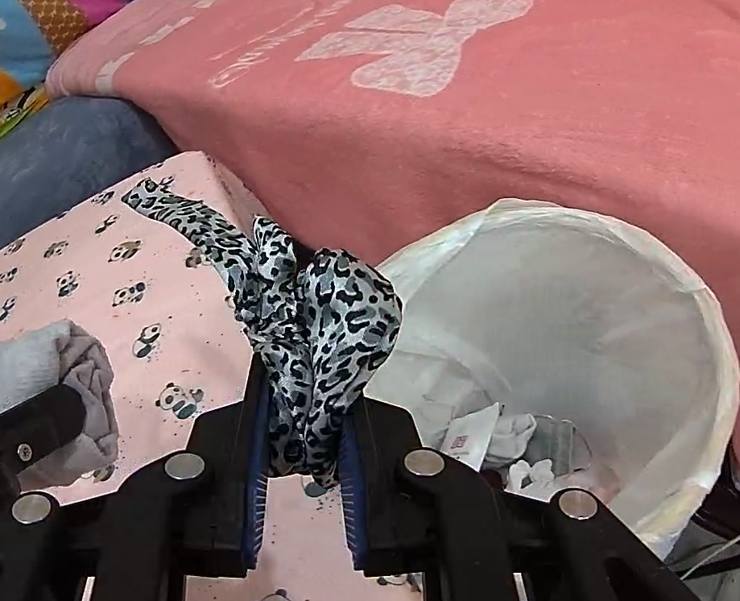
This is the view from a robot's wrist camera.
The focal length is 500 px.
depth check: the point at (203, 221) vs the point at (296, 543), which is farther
The point at (296, 543)
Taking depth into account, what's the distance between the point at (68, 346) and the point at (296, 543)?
6 inches
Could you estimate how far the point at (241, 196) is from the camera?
24 inches
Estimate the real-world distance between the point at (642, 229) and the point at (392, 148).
9 inches
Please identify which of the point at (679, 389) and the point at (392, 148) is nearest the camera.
The point at (679, 389)
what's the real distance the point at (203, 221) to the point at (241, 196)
20 inches
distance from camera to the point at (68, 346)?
6 inches
